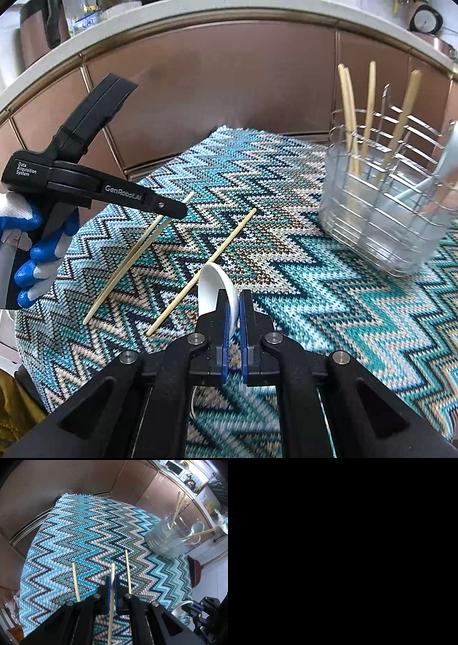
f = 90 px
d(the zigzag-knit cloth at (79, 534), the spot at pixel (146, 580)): 19 centimeters
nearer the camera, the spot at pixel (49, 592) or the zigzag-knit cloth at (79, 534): The spot at pixel (49, 592)
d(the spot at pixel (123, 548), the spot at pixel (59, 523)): 18 centimeters
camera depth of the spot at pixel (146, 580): 20 centimeters
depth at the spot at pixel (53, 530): 17 centimeters
